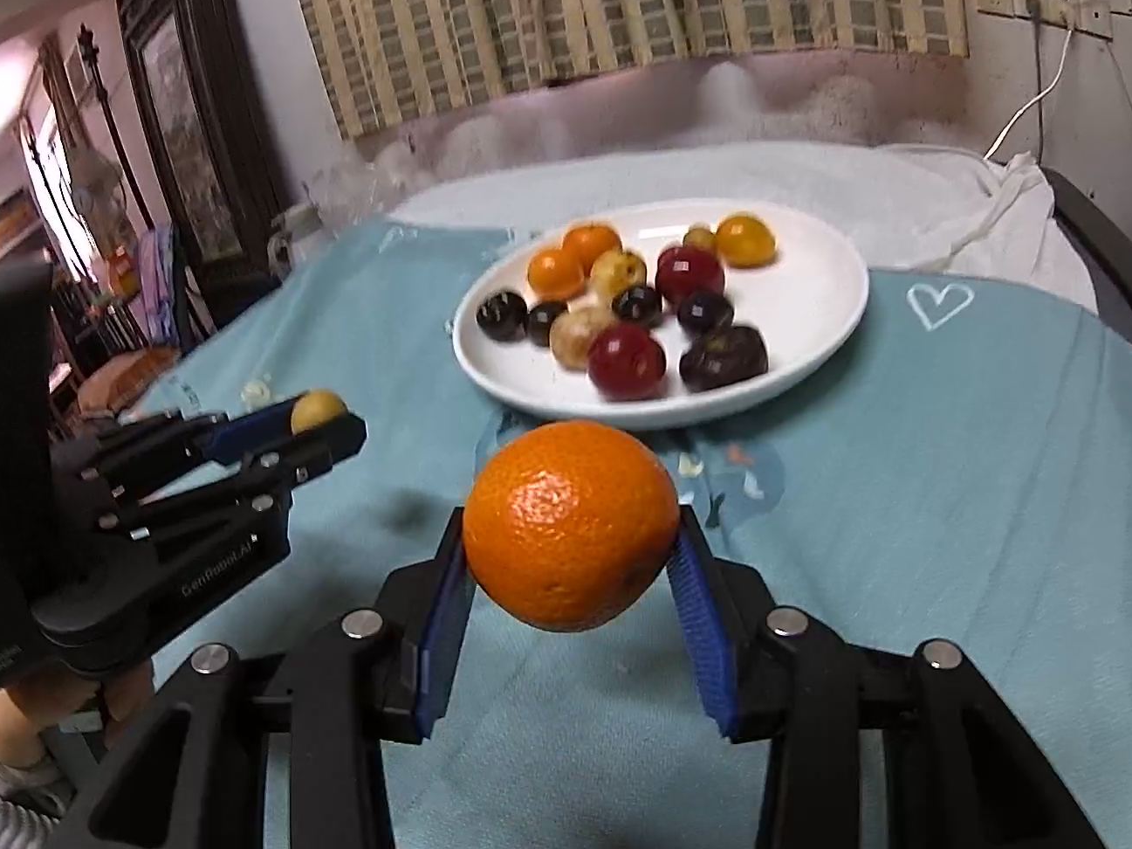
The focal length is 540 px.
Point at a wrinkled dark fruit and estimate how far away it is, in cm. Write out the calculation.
Pixel: (726, 356)
Edge pixels: (680, 372), (763, 344)
Size in pixels = √((763 - 680)² + (372 - 344)²) = 88 px
Actual size ≈ 4.3 cm
Distance from the camera = focal length × actual size / size in pixels = 540 × 4.3 / 88 = 26.4 cm
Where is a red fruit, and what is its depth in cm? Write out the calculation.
Pixel: (688, 270)
Edge pixels: (655, 280), (720, 263)
Size in pixels = √((720 - 655)² + (280 - 263)²) = 67 px
Actual size ≈ 4.1 cm
Distance from the camera = focal length × actual size / size in pixels = 540 × 4.1 / 67 = 33.0 cm
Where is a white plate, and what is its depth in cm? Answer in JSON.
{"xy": [804, 301], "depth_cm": 30.0}
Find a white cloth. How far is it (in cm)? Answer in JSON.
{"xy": [915, 207], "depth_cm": 37.9}
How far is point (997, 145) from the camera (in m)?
0.671
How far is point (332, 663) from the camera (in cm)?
6.5
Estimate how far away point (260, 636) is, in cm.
20.7
